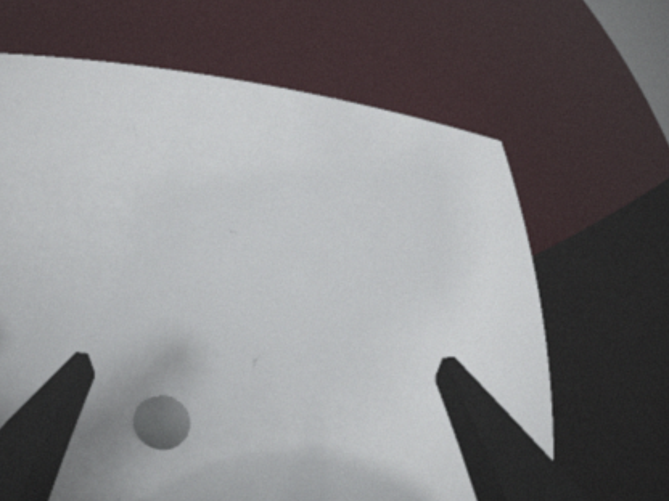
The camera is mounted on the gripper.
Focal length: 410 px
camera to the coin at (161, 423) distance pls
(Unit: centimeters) 14.7 cm
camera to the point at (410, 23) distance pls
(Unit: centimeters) 195.5 cm
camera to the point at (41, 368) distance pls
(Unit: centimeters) 13.4 cm
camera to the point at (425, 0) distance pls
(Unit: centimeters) 213.6 cm
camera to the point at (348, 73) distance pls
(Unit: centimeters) 160.2 cm
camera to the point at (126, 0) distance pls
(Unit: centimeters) 130.4 cm
